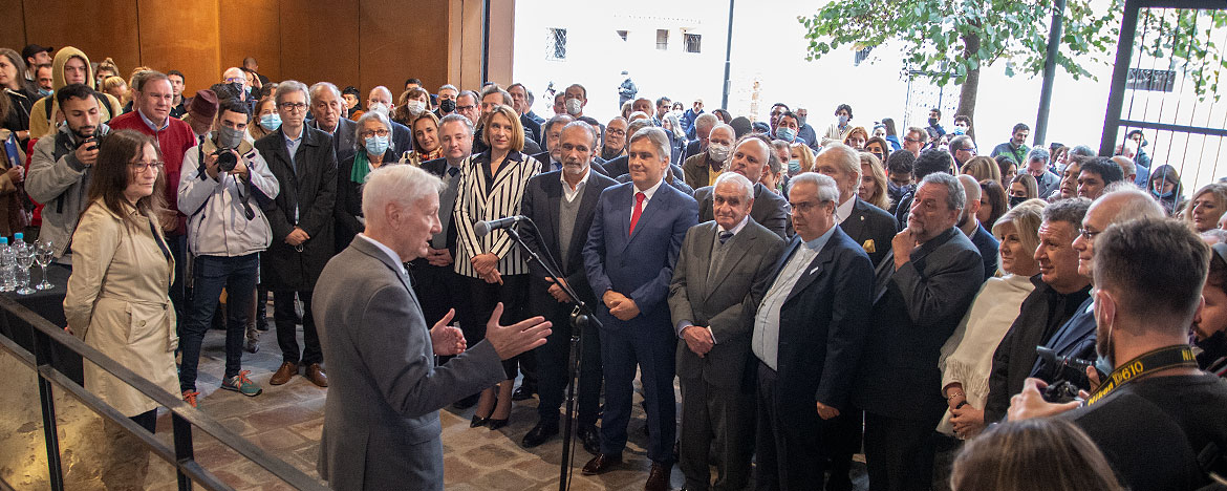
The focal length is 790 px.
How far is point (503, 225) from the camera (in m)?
2.805
